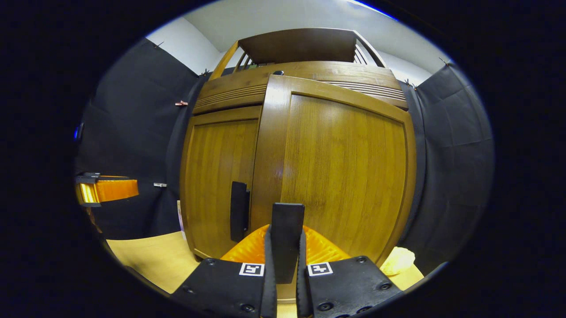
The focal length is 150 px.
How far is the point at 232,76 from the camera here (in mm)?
323

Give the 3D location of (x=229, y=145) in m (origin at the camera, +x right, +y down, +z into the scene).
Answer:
(-0.117, -0.041, 0.289)

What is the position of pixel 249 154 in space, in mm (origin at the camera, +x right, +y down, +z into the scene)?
(-68, -18, 275)

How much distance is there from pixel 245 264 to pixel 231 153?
25.6 centimetres

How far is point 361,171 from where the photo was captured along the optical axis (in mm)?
191

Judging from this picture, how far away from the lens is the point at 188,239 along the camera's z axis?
322 millimetres

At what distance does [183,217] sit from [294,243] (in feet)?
1.284

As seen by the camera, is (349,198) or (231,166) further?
(231,166)

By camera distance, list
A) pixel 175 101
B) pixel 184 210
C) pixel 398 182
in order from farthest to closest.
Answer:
pixel 175 101 > pixel 184 210 > pixel 398 182

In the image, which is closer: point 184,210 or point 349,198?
point 349,198

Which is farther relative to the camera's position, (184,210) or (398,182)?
(184,210)

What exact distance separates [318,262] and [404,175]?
235 millimetres

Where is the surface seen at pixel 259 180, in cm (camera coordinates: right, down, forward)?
(-3.1, 2.7, 18.2)

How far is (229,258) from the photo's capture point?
0.071 m

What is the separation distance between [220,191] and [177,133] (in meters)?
0.899

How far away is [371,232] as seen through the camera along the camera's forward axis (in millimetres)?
186

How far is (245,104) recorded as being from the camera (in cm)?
29.0

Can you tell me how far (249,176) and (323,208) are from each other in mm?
156

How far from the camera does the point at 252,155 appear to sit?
0.272m

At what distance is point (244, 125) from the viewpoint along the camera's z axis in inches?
11.18

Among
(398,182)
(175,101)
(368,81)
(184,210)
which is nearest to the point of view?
(398,182)

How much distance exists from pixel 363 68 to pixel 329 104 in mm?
193

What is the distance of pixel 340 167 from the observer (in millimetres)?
191
